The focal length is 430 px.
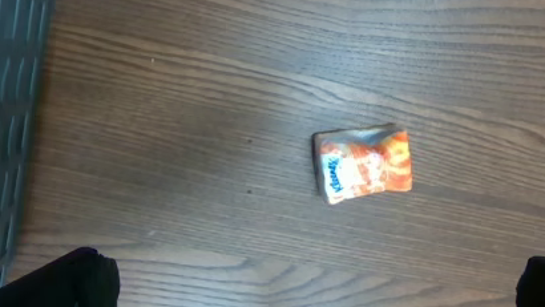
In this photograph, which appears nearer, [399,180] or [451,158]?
[399,180]

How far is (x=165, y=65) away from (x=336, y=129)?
0.486ft

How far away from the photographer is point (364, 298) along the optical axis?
39.4cm

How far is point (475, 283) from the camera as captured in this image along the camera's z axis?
398mm

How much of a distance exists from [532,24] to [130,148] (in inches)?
14.10

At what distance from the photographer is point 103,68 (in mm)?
344

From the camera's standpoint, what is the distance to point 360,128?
36.4 cm

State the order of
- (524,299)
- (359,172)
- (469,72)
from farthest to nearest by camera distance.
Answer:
(469,72), (359,172), (524,299)

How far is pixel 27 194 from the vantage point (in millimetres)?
361

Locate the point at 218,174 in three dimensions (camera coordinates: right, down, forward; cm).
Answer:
(-4.3, 1.7, 36.5)

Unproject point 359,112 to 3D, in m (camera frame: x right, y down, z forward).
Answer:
(0.074, -0.035, 0.360)

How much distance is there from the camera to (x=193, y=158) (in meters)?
0.361

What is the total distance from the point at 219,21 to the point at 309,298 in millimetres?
249

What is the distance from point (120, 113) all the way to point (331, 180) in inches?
6.88

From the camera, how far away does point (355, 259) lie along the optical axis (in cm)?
38.6

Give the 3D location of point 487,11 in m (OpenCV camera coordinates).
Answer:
(0.185, -0.123, 0.349)

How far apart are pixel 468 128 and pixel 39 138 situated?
35.5 centimetres

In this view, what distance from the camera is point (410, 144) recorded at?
36.8 centimetres

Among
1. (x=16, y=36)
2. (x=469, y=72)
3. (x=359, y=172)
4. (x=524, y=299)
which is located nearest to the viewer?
(x=524, y=299)

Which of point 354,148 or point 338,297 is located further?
point 338,297

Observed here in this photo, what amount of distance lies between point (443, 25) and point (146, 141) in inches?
10.41

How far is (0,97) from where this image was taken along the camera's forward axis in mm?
262

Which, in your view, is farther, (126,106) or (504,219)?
(504,219)
